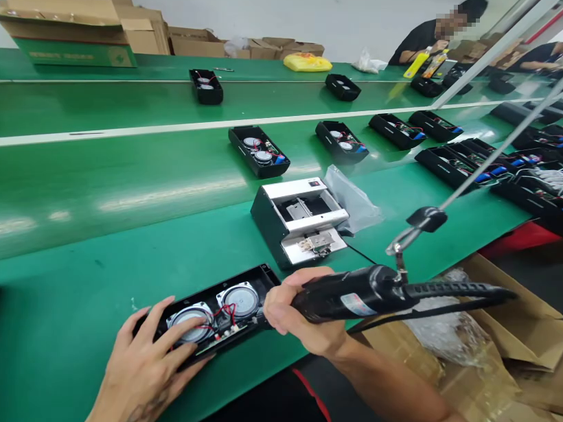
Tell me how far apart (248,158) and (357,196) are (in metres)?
0.333

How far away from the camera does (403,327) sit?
87.4cm

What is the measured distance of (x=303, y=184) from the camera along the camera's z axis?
40.3 cm

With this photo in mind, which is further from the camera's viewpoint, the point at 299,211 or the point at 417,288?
the point at 299,211

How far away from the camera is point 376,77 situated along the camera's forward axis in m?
1.449

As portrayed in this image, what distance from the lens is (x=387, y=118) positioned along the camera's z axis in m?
0.885

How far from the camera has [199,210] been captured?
19.64 inches

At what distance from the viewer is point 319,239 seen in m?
0.388

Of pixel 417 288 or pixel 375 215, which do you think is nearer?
pixel 417 288

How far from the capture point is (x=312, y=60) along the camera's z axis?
3.782ft

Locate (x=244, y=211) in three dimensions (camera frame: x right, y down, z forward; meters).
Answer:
(-0.089, 0.002, 0.508)

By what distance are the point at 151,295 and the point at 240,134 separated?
0.561 meters

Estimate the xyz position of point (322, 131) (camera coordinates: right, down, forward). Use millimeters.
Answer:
(140, -367, 739)

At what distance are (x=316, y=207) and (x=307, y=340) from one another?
12.52 inches

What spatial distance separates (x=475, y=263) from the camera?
3.673 feet

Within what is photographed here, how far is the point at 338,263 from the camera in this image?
492mm

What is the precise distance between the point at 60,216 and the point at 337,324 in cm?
60.2

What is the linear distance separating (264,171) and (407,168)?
0.519m

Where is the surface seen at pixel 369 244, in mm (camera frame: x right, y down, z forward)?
(212, 107, 539)

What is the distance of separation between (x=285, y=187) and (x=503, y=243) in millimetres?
1575
